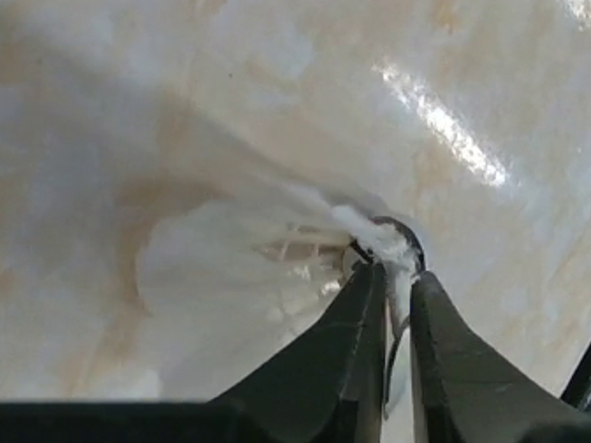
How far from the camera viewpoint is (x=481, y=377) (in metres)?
0.086

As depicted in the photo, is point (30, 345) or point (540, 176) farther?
point (540, 176)

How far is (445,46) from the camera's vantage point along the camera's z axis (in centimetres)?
20.4

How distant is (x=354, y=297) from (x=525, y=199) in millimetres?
155

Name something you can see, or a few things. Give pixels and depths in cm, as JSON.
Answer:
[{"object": "white feather shuttlecock", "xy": [233, 285], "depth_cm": 19.0}]

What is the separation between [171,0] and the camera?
6.03 inches

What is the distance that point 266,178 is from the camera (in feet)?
0.604

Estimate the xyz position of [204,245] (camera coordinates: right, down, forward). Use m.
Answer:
(-0.023, 0.006, 0.181)

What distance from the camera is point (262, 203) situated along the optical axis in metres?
0.186

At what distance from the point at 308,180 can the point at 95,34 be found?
0.228 ft

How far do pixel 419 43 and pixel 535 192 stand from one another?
0.310ft

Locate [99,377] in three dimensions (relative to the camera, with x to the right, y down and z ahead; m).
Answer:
(-0.047, 0.038, 0.177)

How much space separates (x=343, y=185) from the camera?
20.1 centimetres

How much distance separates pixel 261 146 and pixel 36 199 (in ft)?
0.180

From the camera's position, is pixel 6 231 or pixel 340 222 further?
pixel 340 222

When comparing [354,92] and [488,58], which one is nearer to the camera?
[354,92]

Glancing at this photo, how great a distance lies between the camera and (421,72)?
203 millimetres

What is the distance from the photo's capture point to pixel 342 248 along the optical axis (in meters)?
0.203
